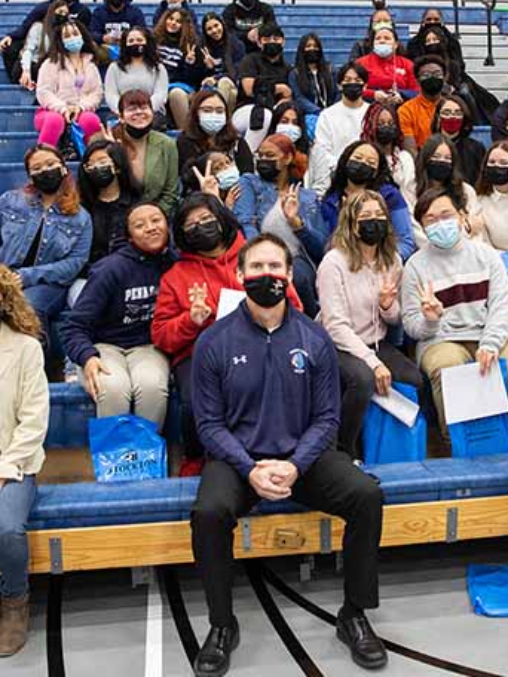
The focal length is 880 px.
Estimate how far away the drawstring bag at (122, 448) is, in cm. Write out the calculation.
Opposite edges: (88, 447), (166, 447)
Actual size ≈ 28.6 cm
Size in the image = 166 - 88 = 78 px
Depth = focal length × actual size / size in the image = 880 × 28.6 / 78 = 322.7 cm
